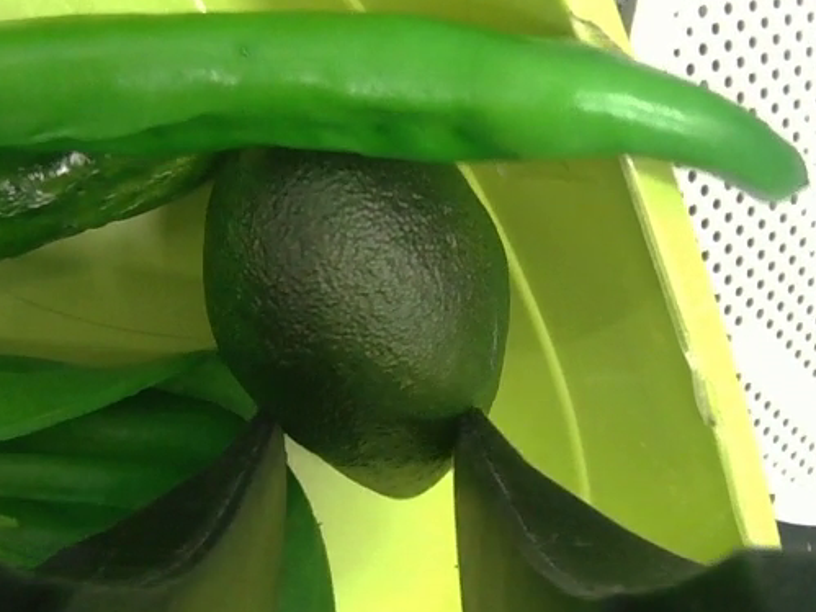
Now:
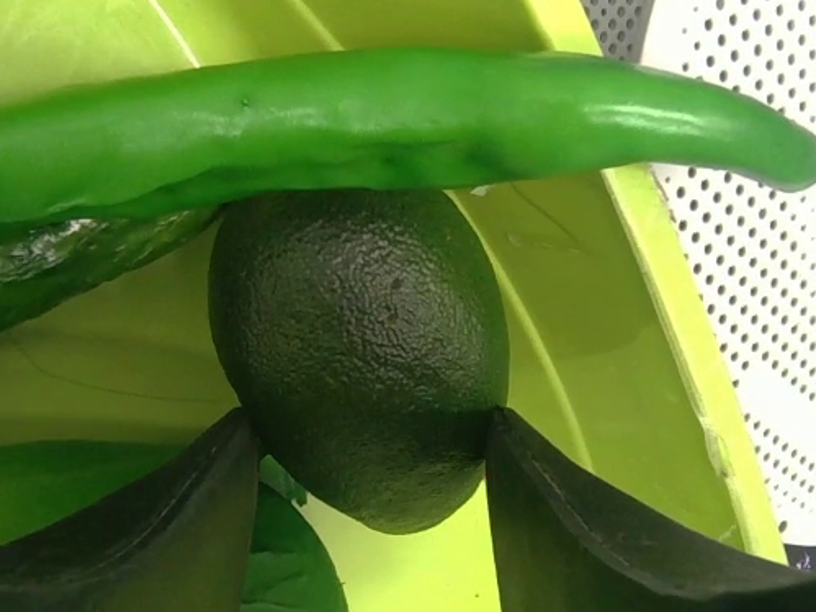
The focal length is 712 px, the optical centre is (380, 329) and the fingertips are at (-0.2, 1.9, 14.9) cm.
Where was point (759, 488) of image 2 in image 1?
[751, 456]
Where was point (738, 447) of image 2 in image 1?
[729, 409]
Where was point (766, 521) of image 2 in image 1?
[757, 496]
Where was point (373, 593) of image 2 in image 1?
[355, 547]
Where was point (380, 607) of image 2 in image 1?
[360, 564]
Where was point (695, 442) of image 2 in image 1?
[687, 399]
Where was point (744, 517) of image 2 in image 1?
[735, 493]
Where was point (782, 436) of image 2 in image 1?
[774, 402]
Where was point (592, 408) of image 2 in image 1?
[583, 363]
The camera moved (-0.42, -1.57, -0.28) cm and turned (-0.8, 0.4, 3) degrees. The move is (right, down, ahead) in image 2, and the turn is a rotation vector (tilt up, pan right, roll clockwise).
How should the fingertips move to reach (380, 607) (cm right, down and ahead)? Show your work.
In image 1: (360, 564)
Lens distortion: small
Without the rotation = (360, 564) rotated by (0.8, -0.4, -3) degrees = (367, 554)
Parallax in y = 554 - 607 = -53 px
Pixels from centre = 554 - 329 = 225 px
Depth = (focal length * move down - pixels from centre * move ahead) / parallax = (712 * (-1.57) - 225 * (-0.28)) / (-53) = (-1117.84 - (-63)) / (-53) = -1054.84 / (-53) = 19.9 cm
Right of the camera = (x - centre x) * depth / focal length = (380 - 380) * 19.9 / 712 = 0.0 cm
Down from the camera = (y - centre y) * depth / focal length = (607 - 329) * 19.9 / 712 = 7.8 cm
Offset = (right, down, depth) - fingertips = (0.0, 7.8, 19.9) - (-0.2, 1.9, 14.9) = (0.2, 5.9, 5.0) cm
Between the fingers? no
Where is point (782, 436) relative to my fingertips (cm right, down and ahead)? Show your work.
In image 1: (774, 402)
Lens distortion: small
Without the rotation = (774, 402) rotated by (0.8, -0.4, -3) degrees = (770, 371)
Parallax in y = 371 - 436 = -65 px
Pixels from centre = 371 - 329 = 42 px
Depth = (focal length * move down - pixels from centre * move ahead) / parallax = (712 * (-1.57) - 42 * (-0.28)) / (-65) = (-1117.84 - (-11.76)) / (-65) = -1106.08 / (-65) = 17.0 cm
Right of the camera = (x - centre x) * depth / focal length = (782 - 380) * 17.0 / 712 = 9.6 cm
Down from the camera = (y - centre y) * depth / focal length = (436 - 329) * 17.0 / 712 = 2.6 cm
Offset = (right, down, depth) - fingertips = (9.6, 2.6, 17.0) - (-0.2, 1.9, 14.9) = (9.8, 0.7, 2.1) cm
Between the fingers? no
